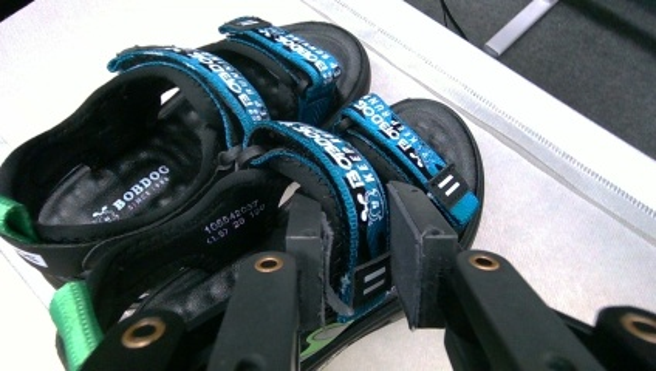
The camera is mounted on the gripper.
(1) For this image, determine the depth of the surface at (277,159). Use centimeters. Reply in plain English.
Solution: Somewhere near 9.7 centimetres.
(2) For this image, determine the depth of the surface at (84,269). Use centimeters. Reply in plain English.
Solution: Somewhere near 9.1 centimetres.
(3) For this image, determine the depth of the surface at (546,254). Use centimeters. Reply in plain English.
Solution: Somewhere near 17.1 centimetres.
